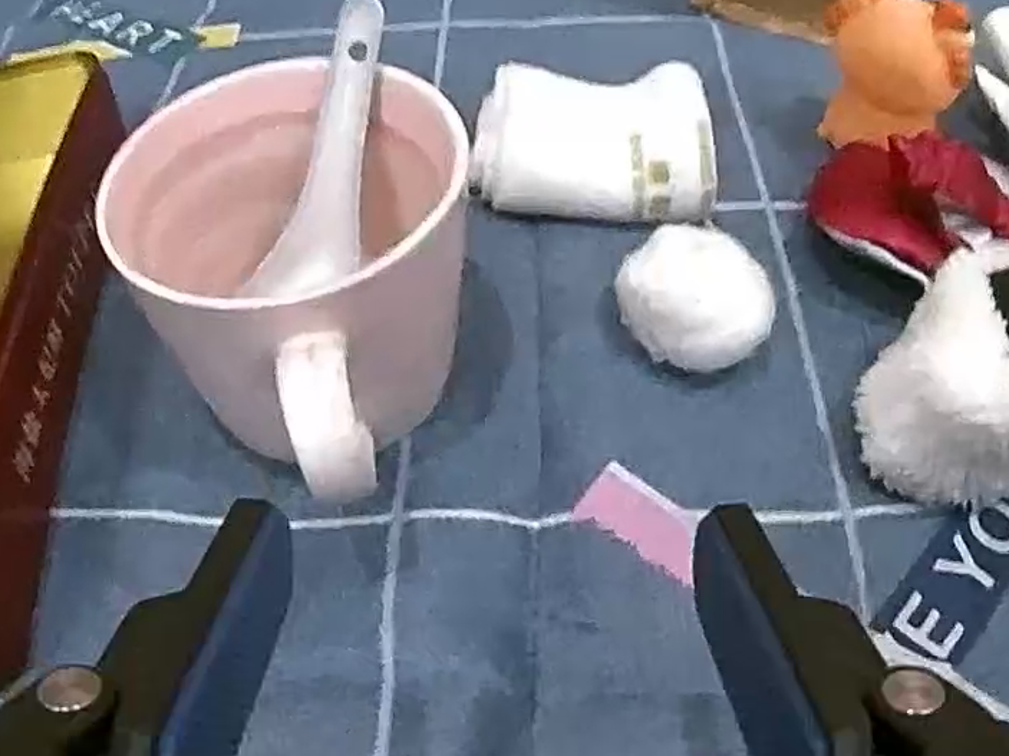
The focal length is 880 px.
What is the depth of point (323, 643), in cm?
20.0
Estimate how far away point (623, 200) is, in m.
0.293
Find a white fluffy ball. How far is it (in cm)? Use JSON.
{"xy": [696, 296], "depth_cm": 24.2}
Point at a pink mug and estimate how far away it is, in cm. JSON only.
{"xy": [401, 329], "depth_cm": 20.8}
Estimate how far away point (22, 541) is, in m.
0.209
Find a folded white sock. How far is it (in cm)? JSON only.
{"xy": [600, 149], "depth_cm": 29.4}
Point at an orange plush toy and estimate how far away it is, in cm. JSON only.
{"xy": [902, 59], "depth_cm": 27.9}
